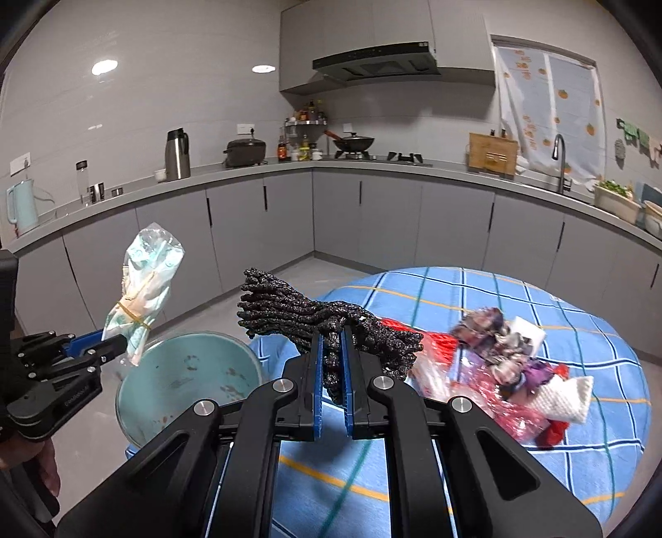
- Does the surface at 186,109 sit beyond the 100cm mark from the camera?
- Yes
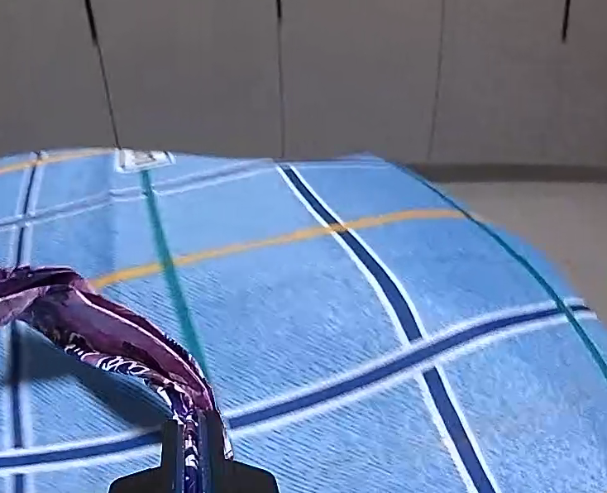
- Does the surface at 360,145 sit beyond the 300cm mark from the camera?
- No
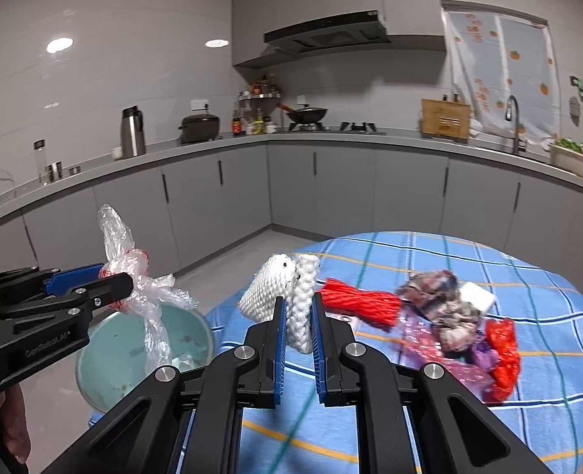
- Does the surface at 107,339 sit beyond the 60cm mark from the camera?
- No
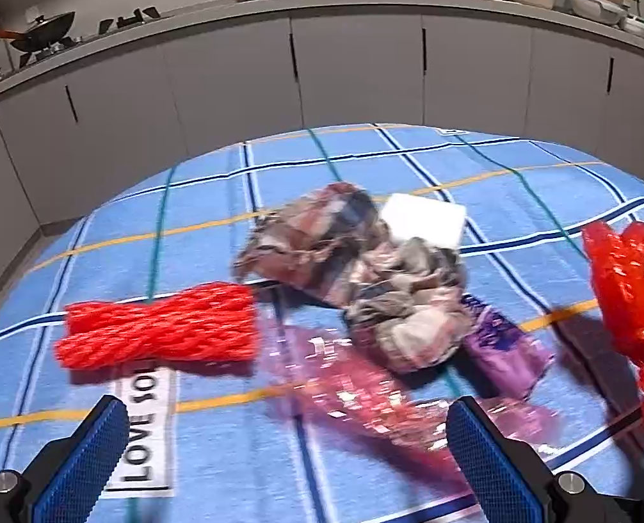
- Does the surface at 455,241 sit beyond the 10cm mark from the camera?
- Yes
